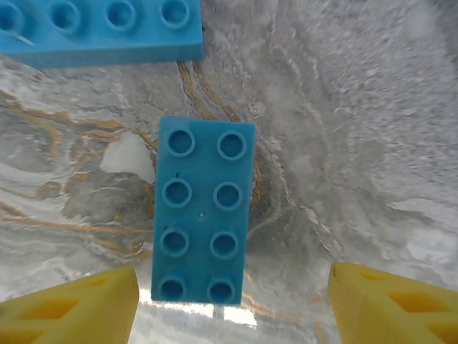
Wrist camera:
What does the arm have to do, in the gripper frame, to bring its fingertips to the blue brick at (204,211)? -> 0.9 centimetres left, then 2.2 centimetres up, then 0.7 centimetres forward.
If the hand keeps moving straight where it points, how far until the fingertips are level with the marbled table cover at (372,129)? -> 4.1 centimetres.
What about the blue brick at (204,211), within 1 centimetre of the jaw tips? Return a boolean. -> False
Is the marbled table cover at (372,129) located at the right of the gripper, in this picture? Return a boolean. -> True
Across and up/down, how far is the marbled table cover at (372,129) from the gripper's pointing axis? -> 5.7 centimetres right, then 3.9 centimetres up.
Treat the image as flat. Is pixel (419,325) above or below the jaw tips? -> Below.
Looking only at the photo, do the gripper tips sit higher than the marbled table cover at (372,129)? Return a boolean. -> False.
